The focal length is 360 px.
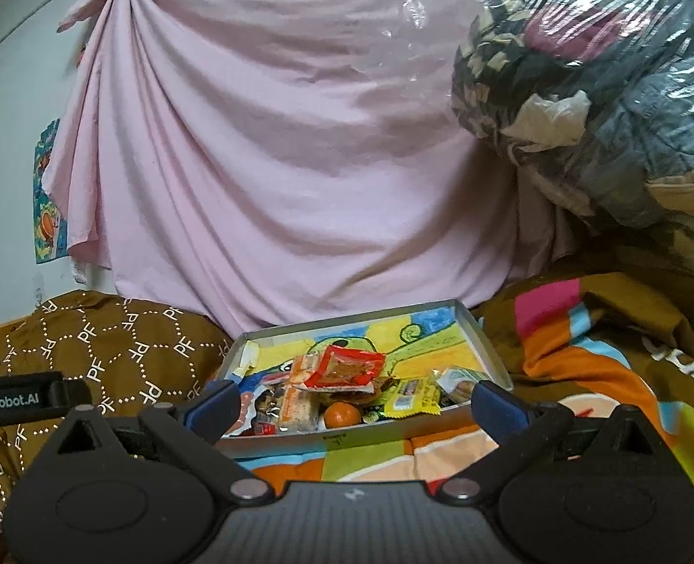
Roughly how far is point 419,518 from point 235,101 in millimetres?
666

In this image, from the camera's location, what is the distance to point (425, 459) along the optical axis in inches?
11.96

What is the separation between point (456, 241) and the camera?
570mm

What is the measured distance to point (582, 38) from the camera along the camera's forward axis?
0.840ft

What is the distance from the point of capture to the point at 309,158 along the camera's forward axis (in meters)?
0.586

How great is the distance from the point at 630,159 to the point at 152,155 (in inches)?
27.97

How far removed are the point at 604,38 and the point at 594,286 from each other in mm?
275

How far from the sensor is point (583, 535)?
35mm

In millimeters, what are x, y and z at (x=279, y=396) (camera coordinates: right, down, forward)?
(-82, 138, 417)

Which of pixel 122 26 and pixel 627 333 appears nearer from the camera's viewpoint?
pixel 627 333

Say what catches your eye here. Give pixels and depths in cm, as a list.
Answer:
- tray (487, 347): 40.6 cm
- crinkly snack packets (339, 372): 41.1 cm

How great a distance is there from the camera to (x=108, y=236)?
22.78 inches

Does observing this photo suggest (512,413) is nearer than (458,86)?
Yes

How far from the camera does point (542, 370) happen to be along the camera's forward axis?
0.333 metres

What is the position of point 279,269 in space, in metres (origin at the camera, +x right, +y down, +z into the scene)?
(-0.110, -0.021, 0.586)

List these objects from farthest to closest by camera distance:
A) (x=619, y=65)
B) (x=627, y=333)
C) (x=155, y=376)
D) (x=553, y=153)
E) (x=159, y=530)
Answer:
(x=155, y=376) > (x=553, y=153) > (x=627, y=333) > (x=619, y=65) > (x=159, y=530)

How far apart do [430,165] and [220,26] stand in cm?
50.3

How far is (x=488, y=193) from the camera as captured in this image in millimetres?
572
